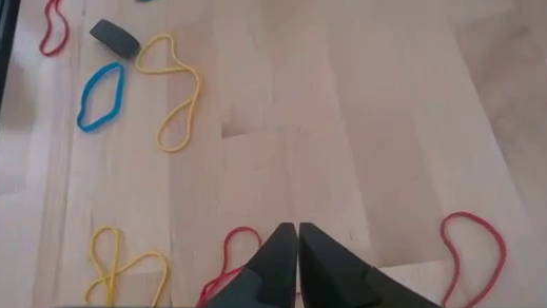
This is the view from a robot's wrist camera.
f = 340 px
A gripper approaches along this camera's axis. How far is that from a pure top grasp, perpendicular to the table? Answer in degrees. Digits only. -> 27
